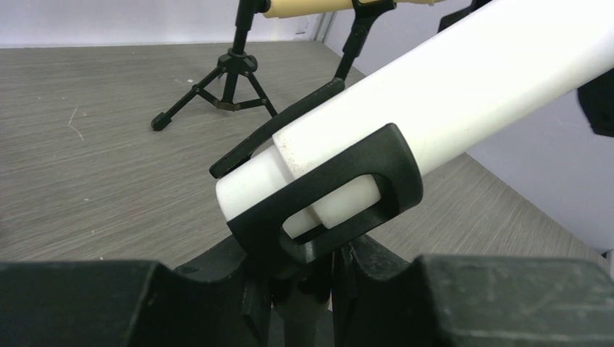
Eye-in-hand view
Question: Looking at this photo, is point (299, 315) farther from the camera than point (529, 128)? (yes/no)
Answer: no

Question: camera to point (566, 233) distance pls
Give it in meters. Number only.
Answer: 0.514

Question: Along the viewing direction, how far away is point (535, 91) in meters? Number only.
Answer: 0.075

